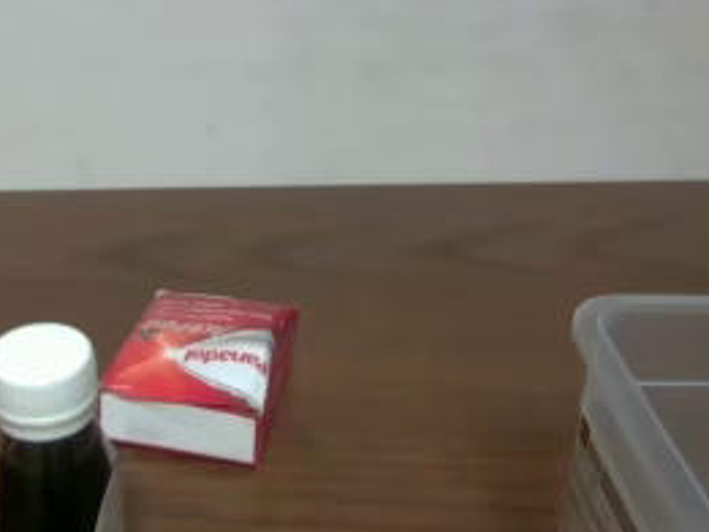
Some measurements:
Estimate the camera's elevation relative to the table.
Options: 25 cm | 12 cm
25 cm
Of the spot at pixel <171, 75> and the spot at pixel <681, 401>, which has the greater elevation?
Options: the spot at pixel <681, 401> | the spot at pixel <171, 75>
the spot at pixel <171, 75>
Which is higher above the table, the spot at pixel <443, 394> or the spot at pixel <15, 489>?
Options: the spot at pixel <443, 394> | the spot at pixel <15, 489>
the spot at pixel <15, 489>
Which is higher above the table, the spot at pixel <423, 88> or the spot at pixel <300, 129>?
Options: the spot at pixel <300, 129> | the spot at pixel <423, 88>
the spot at pixel <423, 88>
